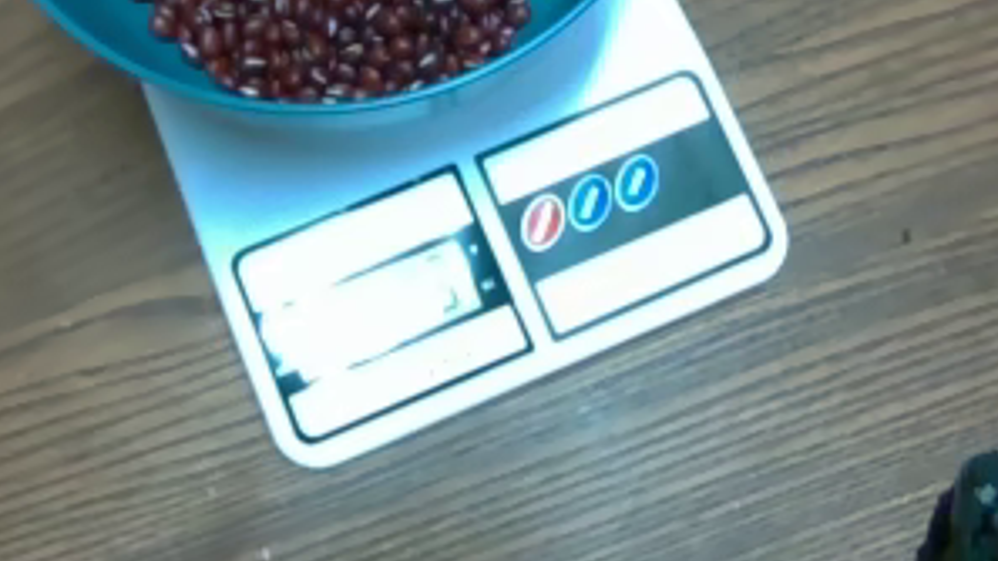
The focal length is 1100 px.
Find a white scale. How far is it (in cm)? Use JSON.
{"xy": [441, 250], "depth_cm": 30.1}
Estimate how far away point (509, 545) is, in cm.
29.6
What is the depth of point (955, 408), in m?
0.303
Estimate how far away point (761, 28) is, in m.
0.337
